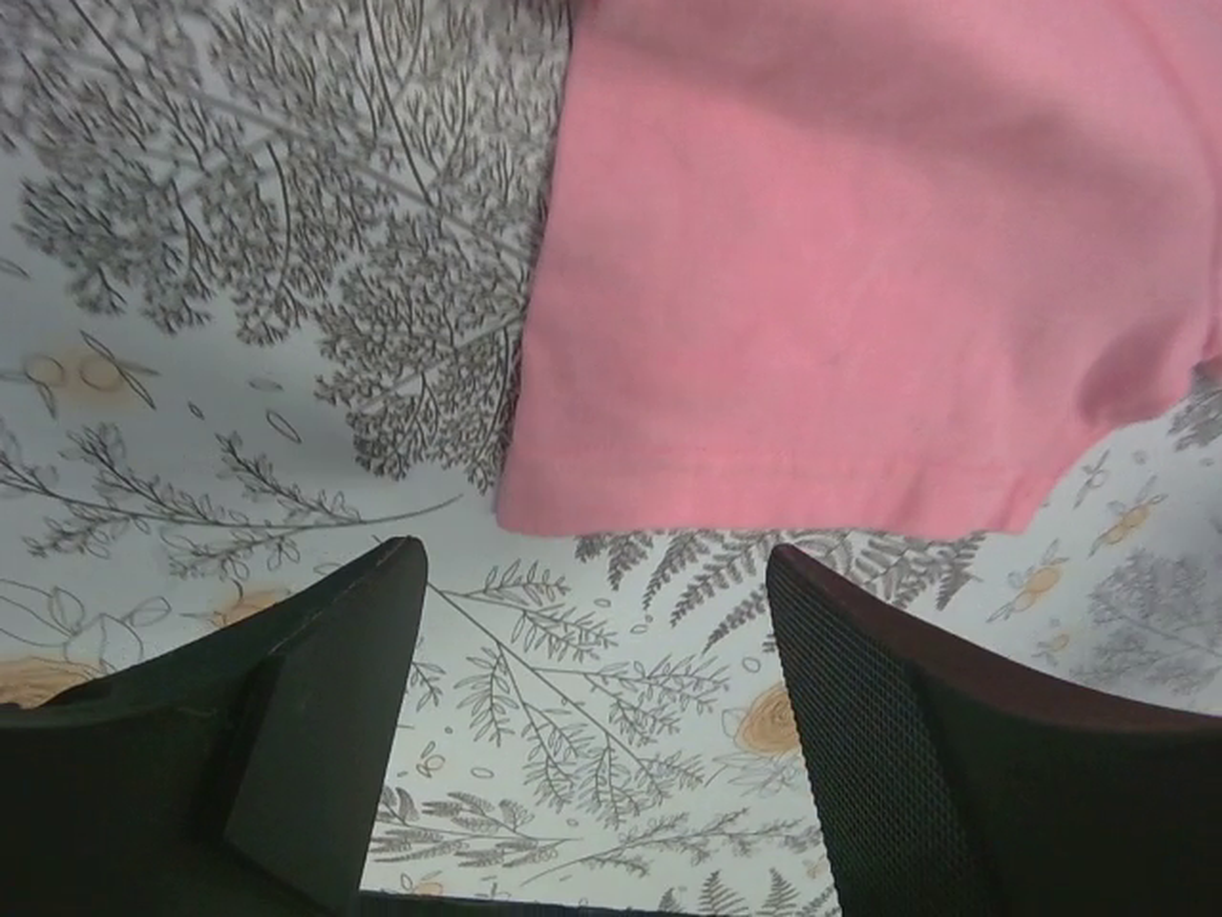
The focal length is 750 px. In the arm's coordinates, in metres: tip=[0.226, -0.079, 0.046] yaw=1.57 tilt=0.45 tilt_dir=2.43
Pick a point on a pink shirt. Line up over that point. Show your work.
Pink shirt: at (881, 253)
Spot straight below the gripper: (548, 473)
Offset right in the picture ≈ 0.079 m
Offset up in the picture ≈ 0.046 m
Picture right, in the arm's axes = (cos(yaw), sin(yaw)) = (cos(1.57), sin(1.57)) = (0.001, 1.000)
Picture up, in the arm's axes = (-sin(yaw), cos(yaw)) = (-1.000, 0.001)
Move = offset right × picture right + offset up × picture up = 0.079 × (0.001, 1.000) + 0.046 × (-1.000, 0.001) = (-0.046, 0.079) m
Goal = tip + move = (0.226, -0.079) + (-0.046, 0.079) = (0.180, 0.000) m
Distance to move = √((-0.046)² + 0.079²) = 0.091 m
Lined up already (within 0.02 m)? 0.091 ≥ 0.02, so no
